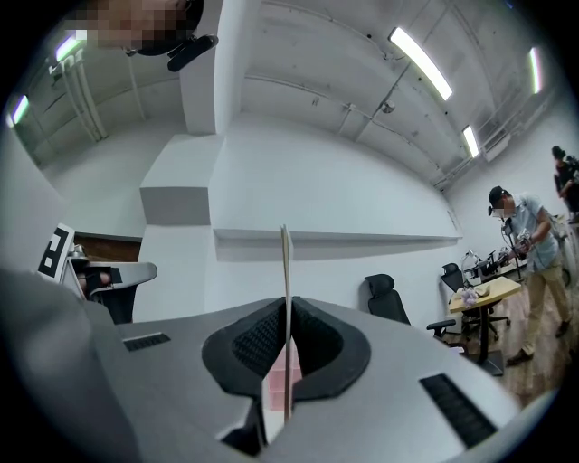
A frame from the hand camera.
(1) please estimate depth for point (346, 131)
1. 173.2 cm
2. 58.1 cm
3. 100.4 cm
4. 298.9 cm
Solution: 1
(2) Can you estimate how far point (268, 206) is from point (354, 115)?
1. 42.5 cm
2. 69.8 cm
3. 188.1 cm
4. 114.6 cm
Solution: 3
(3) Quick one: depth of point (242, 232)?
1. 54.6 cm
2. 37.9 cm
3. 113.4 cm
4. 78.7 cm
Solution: 4
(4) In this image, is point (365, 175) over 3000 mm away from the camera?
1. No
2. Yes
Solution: 1
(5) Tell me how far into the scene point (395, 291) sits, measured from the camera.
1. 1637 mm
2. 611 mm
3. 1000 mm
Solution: 3
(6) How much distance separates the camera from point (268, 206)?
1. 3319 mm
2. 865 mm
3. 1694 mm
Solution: 2
